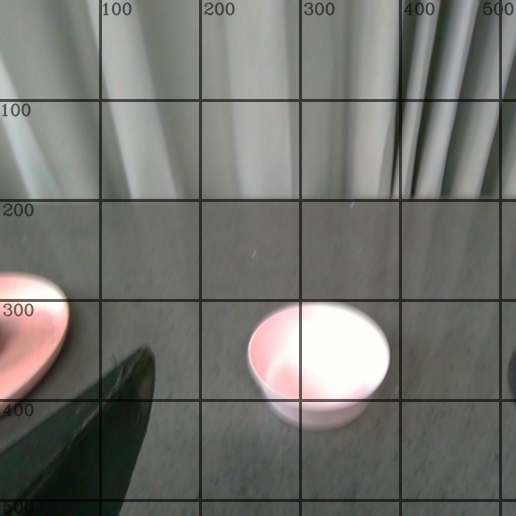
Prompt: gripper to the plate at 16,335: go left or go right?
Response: Left.

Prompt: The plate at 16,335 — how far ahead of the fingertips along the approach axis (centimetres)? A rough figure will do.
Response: Around 26cm.

